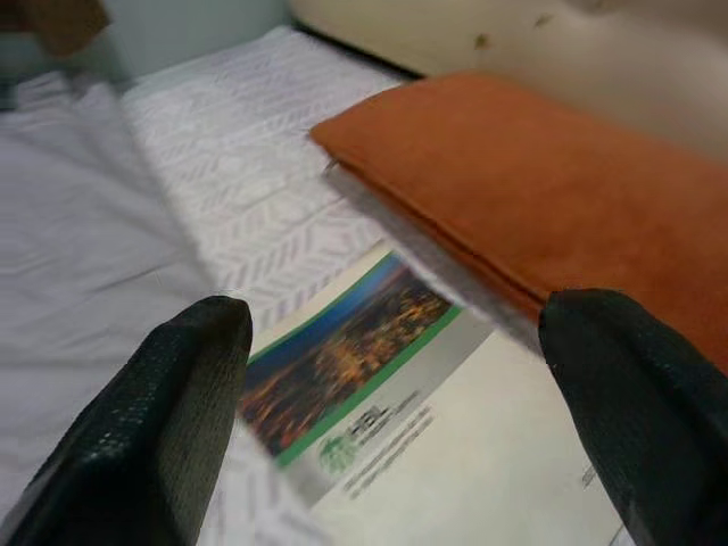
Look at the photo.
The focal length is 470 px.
Prompt: How far off is the spot at x=625, y=397 from whoever took this picture (cm)?
Response: 7.3

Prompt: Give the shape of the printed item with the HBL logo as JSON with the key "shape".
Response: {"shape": "rectangular"}

Prompt: What depth does the camera see the spot at x=261, y=407 at (cm)?
Response: 34.9

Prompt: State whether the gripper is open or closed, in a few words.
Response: The gripper is open.

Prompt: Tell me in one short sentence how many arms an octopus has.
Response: An octopus has eight arms.

Prompt: How far off is the booklet at x=375, y=433 from whoever took this picture (cm)?
Response: 33.0

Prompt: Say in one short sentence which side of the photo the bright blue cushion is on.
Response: The cushion on the right side is orange, not bright blue.

